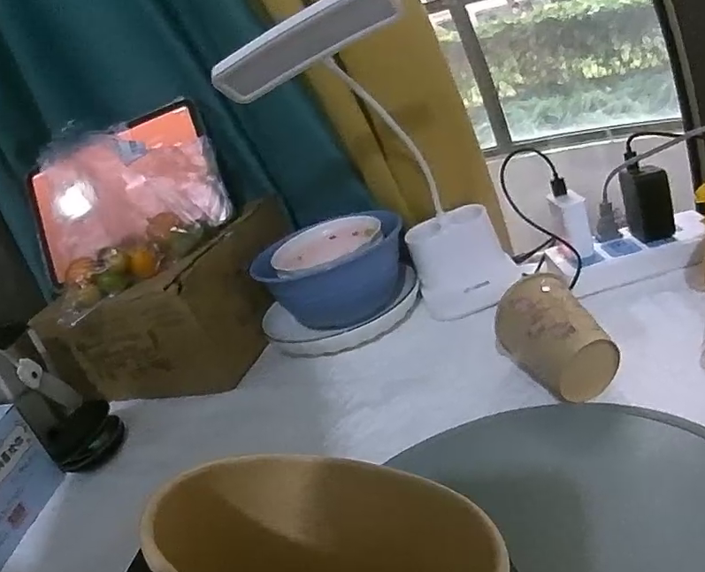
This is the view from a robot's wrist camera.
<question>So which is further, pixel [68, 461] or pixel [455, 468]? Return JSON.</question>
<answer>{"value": "pixel [68, 461]"}</answer>
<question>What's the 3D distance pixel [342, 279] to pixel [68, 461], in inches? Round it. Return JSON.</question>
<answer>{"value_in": 13}</answer>
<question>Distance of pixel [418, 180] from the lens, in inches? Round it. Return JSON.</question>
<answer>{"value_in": 23}</answer>
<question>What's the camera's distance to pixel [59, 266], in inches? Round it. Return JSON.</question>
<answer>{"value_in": 24}</answer>
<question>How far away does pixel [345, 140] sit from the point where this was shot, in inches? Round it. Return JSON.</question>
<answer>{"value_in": 23}</answer>
